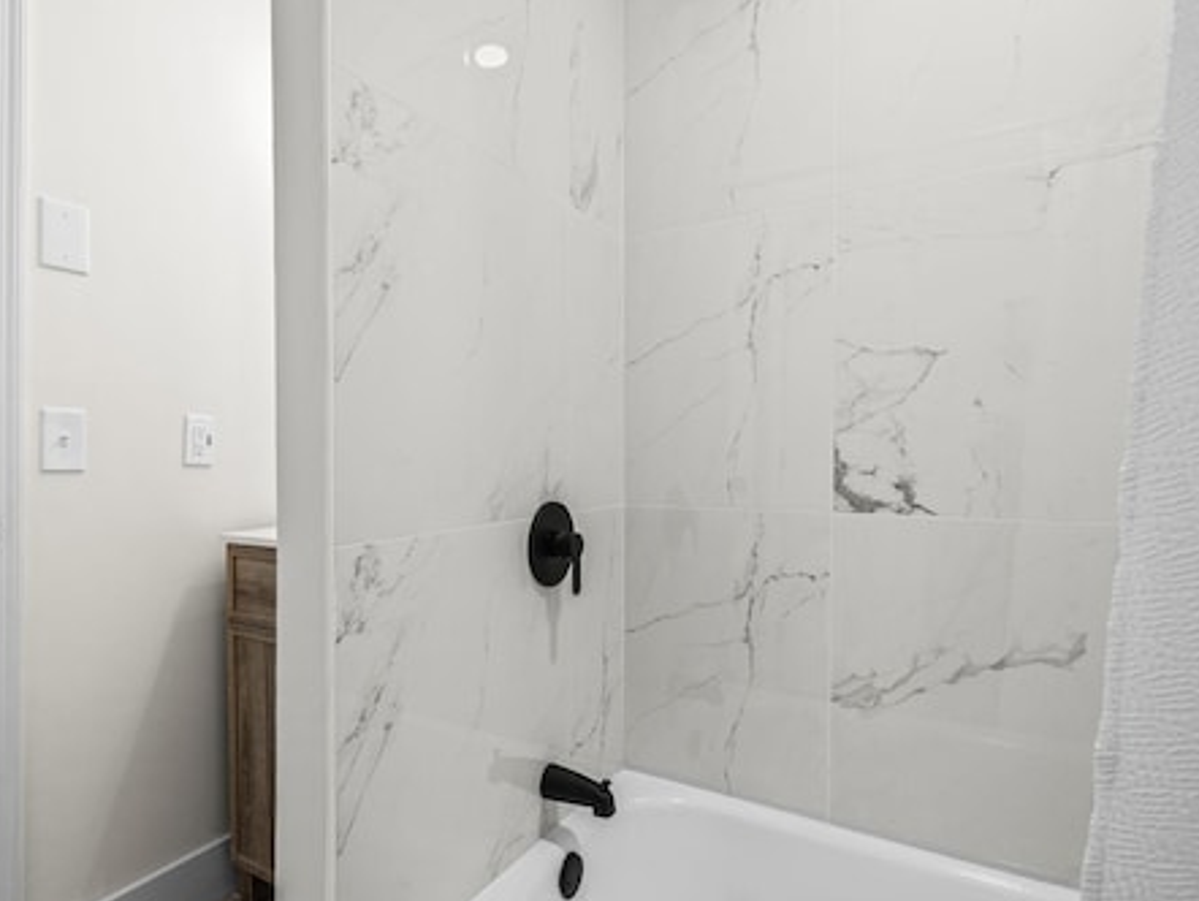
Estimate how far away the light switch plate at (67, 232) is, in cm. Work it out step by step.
Endpoints: (64, 200), (64, 272)
Actual size ≈ 13.9 cm
Apparent size = 272 - 200 = 72 px
Focal length ≈ 740 px
Distance = focal length * actual size / apparent size = 740 * 13.9 / 72 = 142.9 cm
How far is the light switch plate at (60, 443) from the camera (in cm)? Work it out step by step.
Endpoints: (62, 407), (62, 473)
Actual size ≈ 12.8 cm
Apparent size = 473 - 407 = 66 px
Distance = focal length * actual size / apparent size = 740 * 12.8 / 66 = 143.5 cm
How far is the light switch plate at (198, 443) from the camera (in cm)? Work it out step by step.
Endpoints: (199, 413), (198, 467)
Actual size ≈ 12.6 cm
Apparent size = sqrt((199 - 198)^2 + (467 - 413)^2) = 54 px
Distance = focal length * actual size / apparent size = 740 * 12.6 / 54 = 172.7 cm
